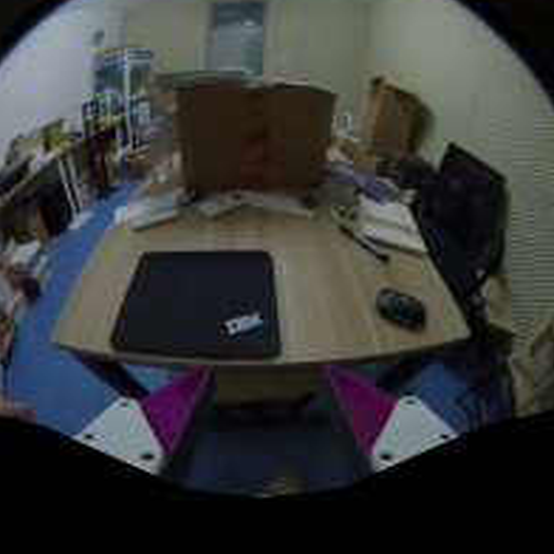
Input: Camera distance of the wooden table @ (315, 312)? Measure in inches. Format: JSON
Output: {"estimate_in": 15.2}
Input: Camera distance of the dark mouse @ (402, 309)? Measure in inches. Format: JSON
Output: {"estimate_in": 14.7}
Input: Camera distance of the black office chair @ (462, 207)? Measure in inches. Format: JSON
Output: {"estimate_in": 41.3}
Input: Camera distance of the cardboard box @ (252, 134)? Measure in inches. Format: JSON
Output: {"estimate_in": 21.8}
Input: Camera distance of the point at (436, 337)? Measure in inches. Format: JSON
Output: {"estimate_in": 14.3}
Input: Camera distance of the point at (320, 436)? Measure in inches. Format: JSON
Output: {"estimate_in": 32.9}
